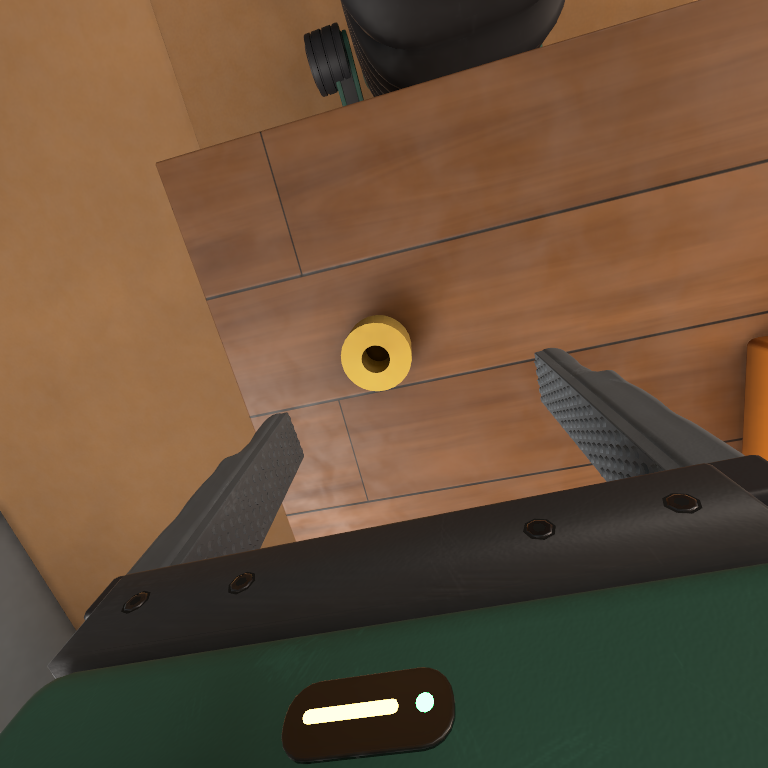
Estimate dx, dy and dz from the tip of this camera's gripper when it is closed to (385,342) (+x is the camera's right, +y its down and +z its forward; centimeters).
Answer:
(-1.1, -4.5, 15.4)

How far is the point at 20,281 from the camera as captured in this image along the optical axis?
3.673 feet

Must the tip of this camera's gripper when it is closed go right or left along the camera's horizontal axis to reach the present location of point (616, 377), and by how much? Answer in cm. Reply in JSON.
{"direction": "right", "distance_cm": 6.0}

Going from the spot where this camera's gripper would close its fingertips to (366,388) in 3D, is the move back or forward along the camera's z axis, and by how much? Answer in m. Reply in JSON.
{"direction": "forward", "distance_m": 0.172}

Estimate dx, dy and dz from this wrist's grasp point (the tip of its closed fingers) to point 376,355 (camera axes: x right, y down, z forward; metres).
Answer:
(-0.020, -0.037, 0.196)

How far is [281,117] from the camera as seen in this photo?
949 millimetres

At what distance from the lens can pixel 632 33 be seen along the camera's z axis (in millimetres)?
293

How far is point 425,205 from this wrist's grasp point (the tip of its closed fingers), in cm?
22.1

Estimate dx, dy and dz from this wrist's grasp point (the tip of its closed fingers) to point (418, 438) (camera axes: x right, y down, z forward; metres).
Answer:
(0.022, 0.044, 0.225)

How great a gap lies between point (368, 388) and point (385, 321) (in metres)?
0.059

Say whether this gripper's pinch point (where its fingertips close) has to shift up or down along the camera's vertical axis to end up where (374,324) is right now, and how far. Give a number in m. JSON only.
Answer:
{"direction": "up", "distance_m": 0.059}

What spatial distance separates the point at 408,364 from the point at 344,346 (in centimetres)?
5.6

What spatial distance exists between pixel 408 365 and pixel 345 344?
5.6 centimetres

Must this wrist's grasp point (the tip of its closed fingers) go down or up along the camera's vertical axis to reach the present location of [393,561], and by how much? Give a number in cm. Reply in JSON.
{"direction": "down", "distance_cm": 1.8}

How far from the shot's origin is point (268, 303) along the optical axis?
373mm

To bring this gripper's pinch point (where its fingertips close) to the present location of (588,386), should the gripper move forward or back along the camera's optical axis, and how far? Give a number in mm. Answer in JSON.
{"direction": "back", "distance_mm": 57}

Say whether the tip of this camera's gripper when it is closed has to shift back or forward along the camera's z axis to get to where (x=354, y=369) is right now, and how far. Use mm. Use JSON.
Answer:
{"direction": "forward", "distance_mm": 165}

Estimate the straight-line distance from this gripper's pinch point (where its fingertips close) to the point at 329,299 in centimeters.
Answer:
21.2

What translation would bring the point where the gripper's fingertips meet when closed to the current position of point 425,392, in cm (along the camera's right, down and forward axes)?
(2.7, -0.2, 20.9)

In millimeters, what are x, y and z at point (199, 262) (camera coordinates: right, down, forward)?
(-163, -108, 365)
